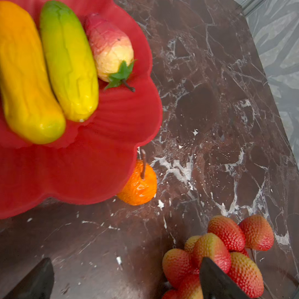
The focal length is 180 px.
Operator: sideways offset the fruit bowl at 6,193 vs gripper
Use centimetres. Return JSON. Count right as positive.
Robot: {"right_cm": -7.9}
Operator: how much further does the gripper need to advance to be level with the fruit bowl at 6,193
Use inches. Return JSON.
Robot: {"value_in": 1.7}
